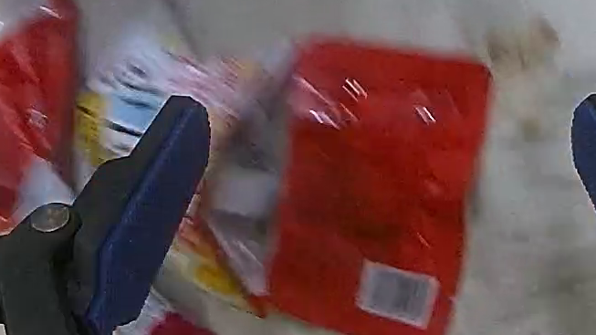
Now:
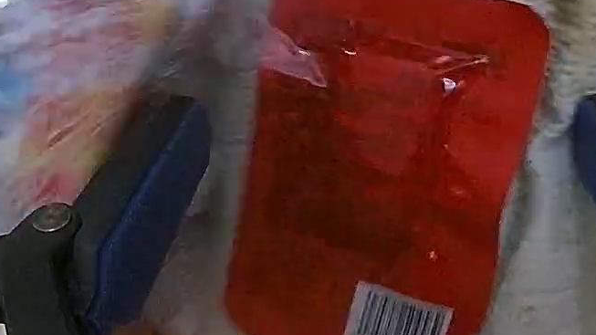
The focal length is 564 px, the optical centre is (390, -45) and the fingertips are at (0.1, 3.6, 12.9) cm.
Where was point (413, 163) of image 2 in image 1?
[401, 173]
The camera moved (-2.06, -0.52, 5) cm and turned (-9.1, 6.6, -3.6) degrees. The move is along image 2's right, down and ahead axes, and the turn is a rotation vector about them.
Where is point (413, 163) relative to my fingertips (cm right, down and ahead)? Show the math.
In image 1: (401, 173)
Lens distortion: small
Without the rotation = (401, 173) rotated by (9.1, -6.6, 3.6) degrees = (326, 74)
Disparity in y = 74 - 163 = -89 px
Pixels from centre = 74 - (-45) = 119 px
Depth = (focal length * move down - pixels from centre * move ahead) / disparity = (564 * (-0.52) - 119 * 5) / (-89) = (-293.28 - 595) / (-89) = -888.28 / (-89) = 10.0 cm
Right of the camera: about 0.4 cm
Down from the camera: about 3.9 cm
From the fingertips = (right, down, depth) - fingertips = (0.4, 3.9, 10.0) - (0.1, 3.6, 12.9) = (0.3, 0.3, -2.9) cm
Would the fingertips close on that exact spot? maybe
